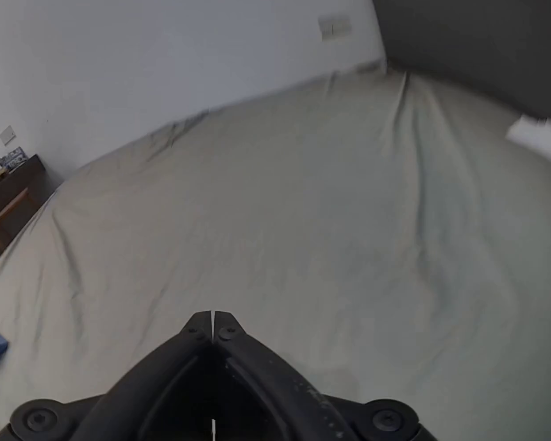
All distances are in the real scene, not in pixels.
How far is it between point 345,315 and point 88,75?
1.554m

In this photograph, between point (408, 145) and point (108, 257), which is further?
point (408, 145)

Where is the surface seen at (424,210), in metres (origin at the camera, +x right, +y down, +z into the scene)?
(0.246, -0.013, 0.372)

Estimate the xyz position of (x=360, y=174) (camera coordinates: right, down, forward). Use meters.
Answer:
(0.171, -0.087, 0.481)

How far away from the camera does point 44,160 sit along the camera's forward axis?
116.7 cm

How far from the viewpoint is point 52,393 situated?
0.698ft

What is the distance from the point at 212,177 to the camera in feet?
2.057

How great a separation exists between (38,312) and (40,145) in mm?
1470

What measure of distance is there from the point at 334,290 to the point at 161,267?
290mm

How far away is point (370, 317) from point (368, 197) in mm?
223

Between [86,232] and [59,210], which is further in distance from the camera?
[59,210]

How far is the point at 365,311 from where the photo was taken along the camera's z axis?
28.1cm

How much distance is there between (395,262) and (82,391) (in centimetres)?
46.5

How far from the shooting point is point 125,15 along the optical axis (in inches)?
31.81

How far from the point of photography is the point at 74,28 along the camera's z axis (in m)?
0.752

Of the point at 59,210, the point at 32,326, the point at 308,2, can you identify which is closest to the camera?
the point at 32,326

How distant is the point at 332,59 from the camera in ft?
3.736

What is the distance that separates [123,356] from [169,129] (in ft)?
3.764

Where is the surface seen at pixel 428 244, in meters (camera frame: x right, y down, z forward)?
(0.221, 0.036, 0.324)

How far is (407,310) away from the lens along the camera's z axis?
26.6 centimetres

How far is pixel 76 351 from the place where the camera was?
0.910 ft

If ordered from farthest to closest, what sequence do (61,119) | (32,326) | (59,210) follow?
(61,119)
(59,210)
(32,326)

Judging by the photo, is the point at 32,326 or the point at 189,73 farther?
the point at 189,73
